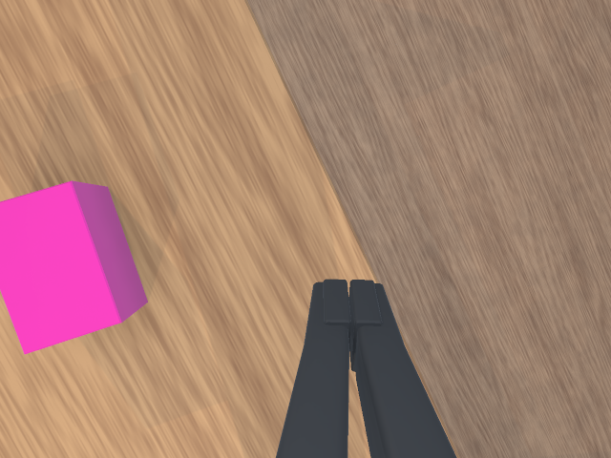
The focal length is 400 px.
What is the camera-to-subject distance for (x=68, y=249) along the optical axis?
0.679ft

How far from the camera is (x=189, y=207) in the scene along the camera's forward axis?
0.262m

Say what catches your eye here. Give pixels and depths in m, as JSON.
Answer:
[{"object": "block", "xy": [65, 264], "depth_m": 0.207}]

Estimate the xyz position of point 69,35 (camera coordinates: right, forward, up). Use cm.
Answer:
(-14.8, 24.9, 12.1)

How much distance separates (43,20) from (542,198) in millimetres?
1167

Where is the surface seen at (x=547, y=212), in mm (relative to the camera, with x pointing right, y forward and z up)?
(663, 1088, 46)

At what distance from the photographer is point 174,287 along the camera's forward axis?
0.263 m

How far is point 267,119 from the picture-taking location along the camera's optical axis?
0.869ft

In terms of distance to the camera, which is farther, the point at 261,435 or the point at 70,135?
the point at 261,435

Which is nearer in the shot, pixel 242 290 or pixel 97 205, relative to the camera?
pixel 97 205

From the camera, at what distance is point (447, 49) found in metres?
1.038

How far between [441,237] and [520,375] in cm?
45.1

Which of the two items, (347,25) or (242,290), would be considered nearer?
(242,290)

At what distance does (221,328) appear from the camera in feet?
0.877

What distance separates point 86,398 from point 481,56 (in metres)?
1.146

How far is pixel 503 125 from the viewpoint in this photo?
1064mm

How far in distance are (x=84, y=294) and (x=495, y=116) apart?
1.108m

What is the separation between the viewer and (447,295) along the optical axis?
3.499 feet
